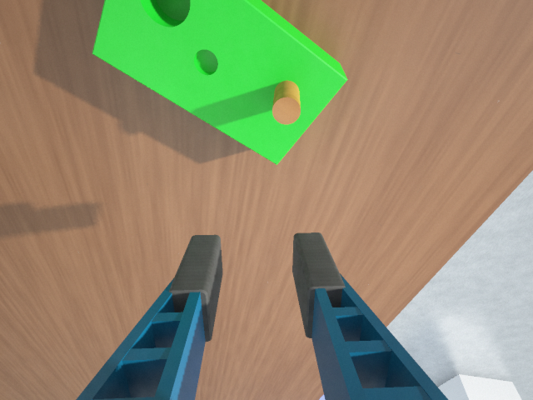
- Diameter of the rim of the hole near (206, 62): 9 millimeters
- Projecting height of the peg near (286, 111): 18 millimeters
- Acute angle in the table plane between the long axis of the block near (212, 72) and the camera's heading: 61 degrees
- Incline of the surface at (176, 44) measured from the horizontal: 0 degrees
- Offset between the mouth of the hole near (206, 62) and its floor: 4 millimeters
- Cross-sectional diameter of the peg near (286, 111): 10 millimeters
